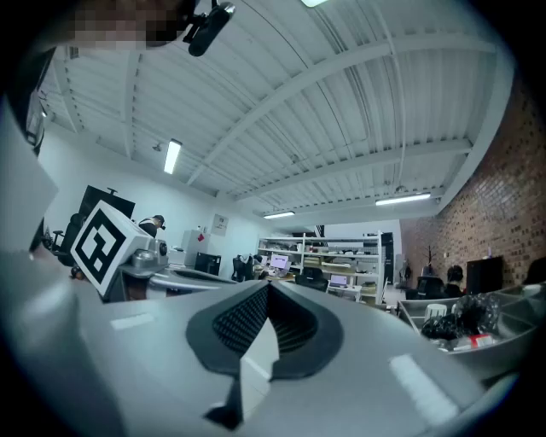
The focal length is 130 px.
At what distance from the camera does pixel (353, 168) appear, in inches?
Looks like 89.9 in.

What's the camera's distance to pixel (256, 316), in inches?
3.2 in.

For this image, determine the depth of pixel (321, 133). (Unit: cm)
It's roughly 197.7 cm from the lens.

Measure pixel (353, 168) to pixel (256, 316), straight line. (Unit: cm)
The distance is about 290.8 cm.

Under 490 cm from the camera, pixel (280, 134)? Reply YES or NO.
YES

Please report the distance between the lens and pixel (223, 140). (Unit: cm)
Maybe 222.5 cm.

